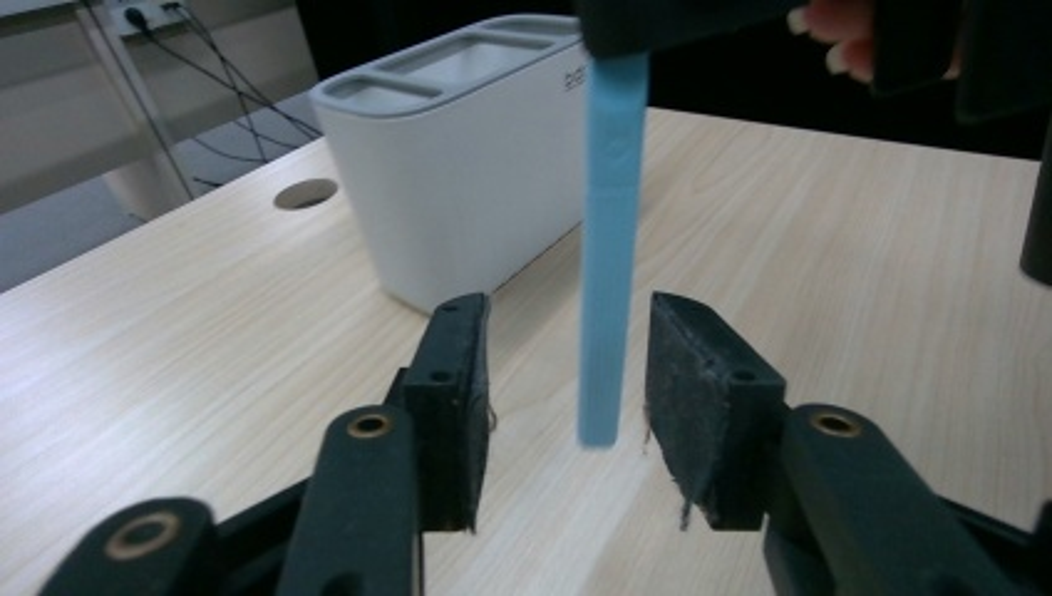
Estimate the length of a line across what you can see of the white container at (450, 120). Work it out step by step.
Physical span ≈ 13.1 cm
Edge pixels: (436, 41), (520, 269)
Span in pixels = sqrt((520 - 436)^2 + (269 - 41)^2) = 243 px
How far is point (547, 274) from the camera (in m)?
0.310
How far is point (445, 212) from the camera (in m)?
0.244
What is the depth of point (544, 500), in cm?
20.2
